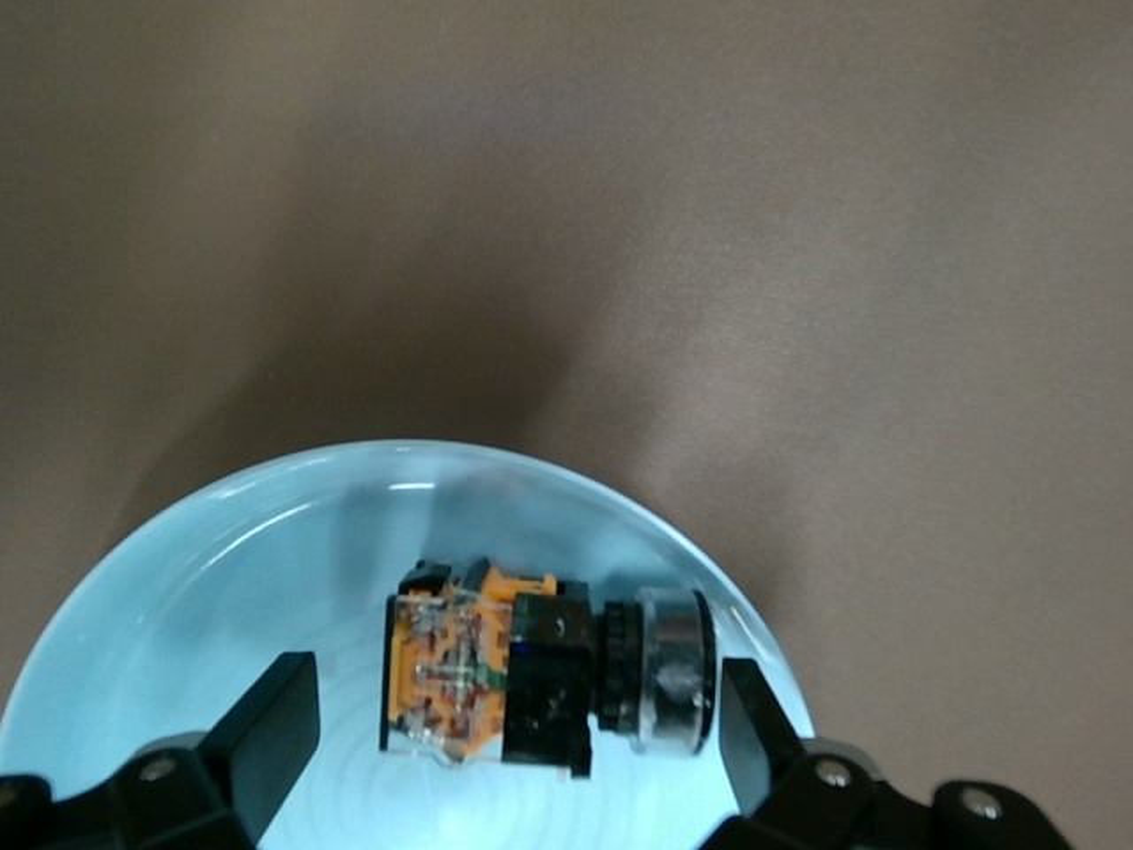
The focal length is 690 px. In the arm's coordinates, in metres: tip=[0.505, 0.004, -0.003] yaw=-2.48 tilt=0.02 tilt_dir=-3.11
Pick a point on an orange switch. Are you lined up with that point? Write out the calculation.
Orange switch: pixel (531, 668)
Spot straight below the gripper: (525, 677)
Error right in the picture ≈ 0.002 m
Error up in the picture ≈ 0.016 m
Picture right, in the arm's axes = (cos(yaw), sin(yaw)) = (cos(-2.48), sin(-2.48)) = (-0.789, -0.614)
Picture up, in the arm's axes = (-sin(yaw), cos(yaw)) = (0.614, -0.789)
Move = error right × picture right + error up × picture up = 0.002 × (-0.789, -0.614) + 0.016 × (0.614, -0.789) = (0.008, -0.014) m
Target = tip + move = (0.505, 0.004) + (0.008, -0.014) = (0.513, -0.010) m
Length of the move = √(0.008² + (-0.014)²) = 0.016 m
Lined up (within 0.02 m)? 0.016 < 0.02, so yes
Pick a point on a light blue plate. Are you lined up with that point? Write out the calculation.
Light blue plate: pixel (215, 567)
Spot straight below the gripper: (525, 677)
Error right in the picture ≈ -0.071 m
Error up in the picture ≈ 0.030 m
Picture right, in the arm's axes = (cos(yaw), sin(yaw)) = (cos(-2.48), sin(-2.48)) = (-0.789, -0.614)
Picture up, in the arm's axes = (-sin(yaw), cos(yaw)) = (0.614, -0.789)
Move = error right × picture right + error up × picture up = -0.071 × (-0.789, -0.614) + 0.030 × (0.614, -0.789) = (0.074, 0.020) m
Target = tip + move = (0.505, 0.004) + (0.074, 0.020) = (0.579, 0.024) m
Length of the move = √(0.074² + 0.020²) = 0.077 m
Lined up (within 0.02 m)? 0.077 ≥ 0.02, so no
